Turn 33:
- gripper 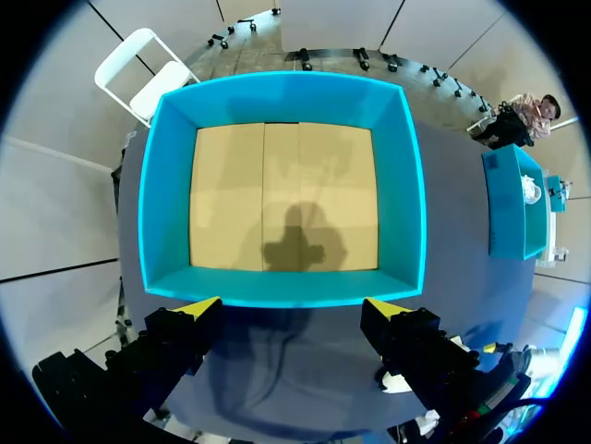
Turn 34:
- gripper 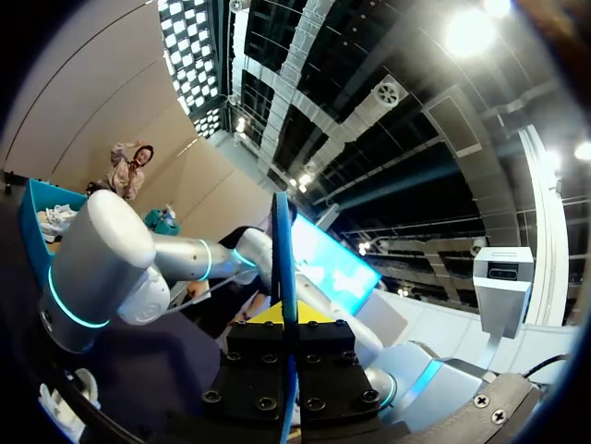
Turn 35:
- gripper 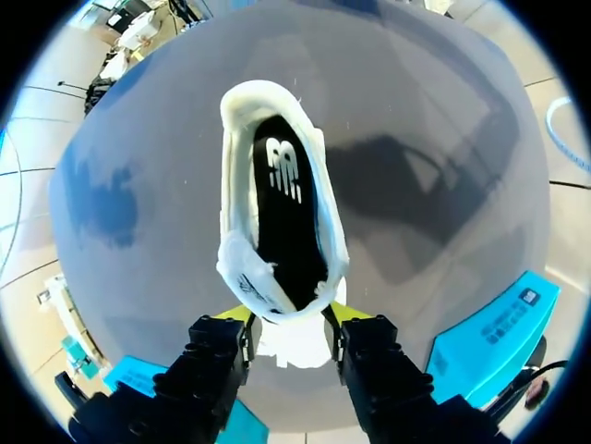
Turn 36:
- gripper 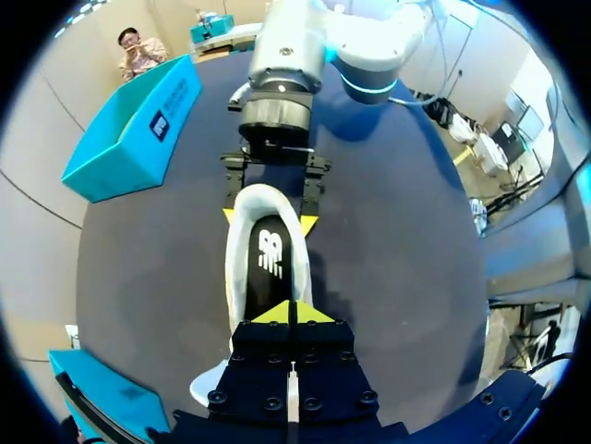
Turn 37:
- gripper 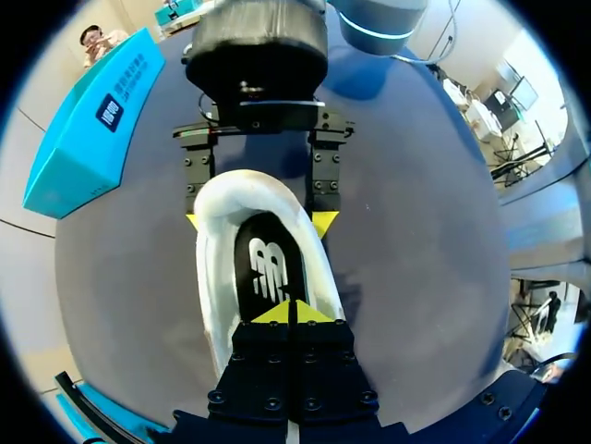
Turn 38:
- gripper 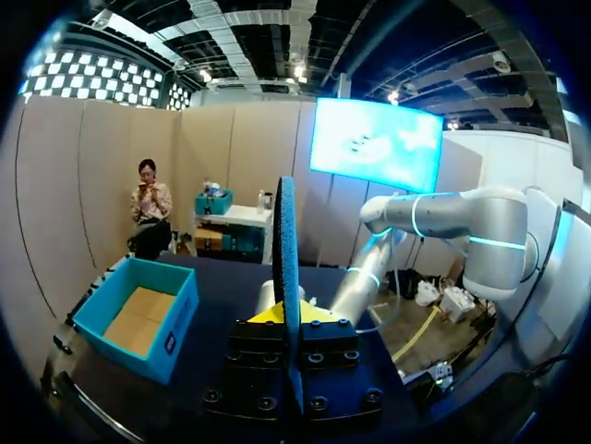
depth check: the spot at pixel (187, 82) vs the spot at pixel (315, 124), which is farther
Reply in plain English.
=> Of the spot at pixel (187, 82) and the spot at pixel (315, 124), the one with the larger depth is the spot at pixel (187, 82).
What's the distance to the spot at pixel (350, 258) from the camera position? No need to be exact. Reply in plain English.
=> The image puts the spot at pixel (350, 258) at a depth of 87 in.
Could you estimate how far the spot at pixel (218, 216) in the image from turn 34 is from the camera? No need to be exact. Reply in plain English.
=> The image puts the spot at pixel (218, 216) in the image from turn 34 at a depth of 86 in.
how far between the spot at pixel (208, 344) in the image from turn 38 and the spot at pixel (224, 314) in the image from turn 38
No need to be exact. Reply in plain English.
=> The estimated distance from the spot at pixel (224, 314) in the image from turn 38 to the spot at pixel (208, 344) in the image from turn 38 is 6 in.
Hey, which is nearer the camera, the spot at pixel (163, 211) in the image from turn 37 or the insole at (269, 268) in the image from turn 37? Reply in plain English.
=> Between the spot at pixel (163, 211) in the image from turn 37 and the insole at (269, 268) in the image from turn 37, the one more in the foreground is the insole at (269, 268) in the image from turn 37.
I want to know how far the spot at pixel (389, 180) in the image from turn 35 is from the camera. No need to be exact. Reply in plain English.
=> The range from the camera to the spot at pixel (389, 180) in the image from turn 35 is 8 in.
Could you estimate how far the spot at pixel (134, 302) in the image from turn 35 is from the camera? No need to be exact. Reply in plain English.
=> The estimated depth of the spot at pixel (134, 302) in the image from turn 35 from the camera is 10 in.
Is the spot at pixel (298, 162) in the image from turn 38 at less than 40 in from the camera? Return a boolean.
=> False
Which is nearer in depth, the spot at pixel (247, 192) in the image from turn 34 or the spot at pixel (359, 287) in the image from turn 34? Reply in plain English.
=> Of the spot at pixel (247, 192) in the image from turn 34 and the spot at pixel (359, 287) in the image from turn 34, the camera is closer to the spot at pixel (359, 287) in the image from turn 34.
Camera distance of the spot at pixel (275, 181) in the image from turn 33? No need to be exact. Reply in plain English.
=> Along the camera's viewing axis, the spot at pixel (275, 181) in the image from turn 33 is 13 in out.
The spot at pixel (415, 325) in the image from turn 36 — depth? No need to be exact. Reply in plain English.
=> The image puts the spot at pixel (415, 325) in the image from turn 36 at a depth of 9 in.
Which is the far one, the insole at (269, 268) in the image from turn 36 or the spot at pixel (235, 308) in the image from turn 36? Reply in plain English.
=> Of the insole at (269, 268) in the image from turn 36 and the spot at pixel (235, 308) in the image from turn 36, the camera is farther from the insole at (269, 268) in the image from turn 36.
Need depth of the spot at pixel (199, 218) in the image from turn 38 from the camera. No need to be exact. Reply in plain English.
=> The camera is separated from the spot at pixel (199, 218) in the image from turn 38 by 66 in.
